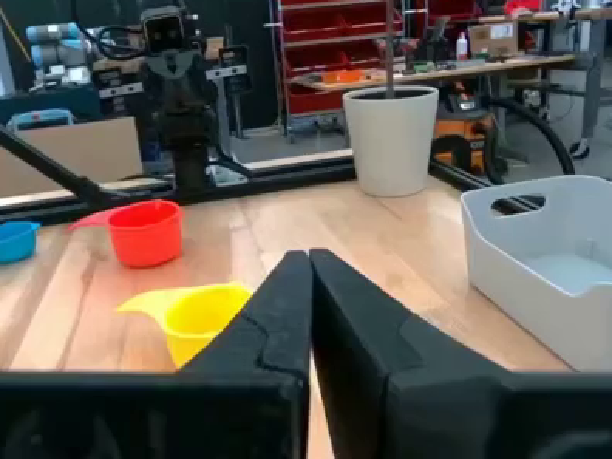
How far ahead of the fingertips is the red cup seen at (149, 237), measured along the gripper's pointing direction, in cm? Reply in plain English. The red cup seen at (149, 237): 38.8 cm.
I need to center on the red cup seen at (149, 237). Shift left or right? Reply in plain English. Left.
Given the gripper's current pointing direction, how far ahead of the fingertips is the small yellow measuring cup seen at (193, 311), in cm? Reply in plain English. Approx. 24.7 cm.
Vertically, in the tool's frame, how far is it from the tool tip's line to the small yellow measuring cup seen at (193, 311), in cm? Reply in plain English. Target offset 18.4 cm down.
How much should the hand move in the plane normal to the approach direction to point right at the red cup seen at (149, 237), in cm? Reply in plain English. Shift 12.5 cm left and 18.7 cm down.
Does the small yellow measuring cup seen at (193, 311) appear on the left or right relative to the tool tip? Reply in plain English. Hmm, left.
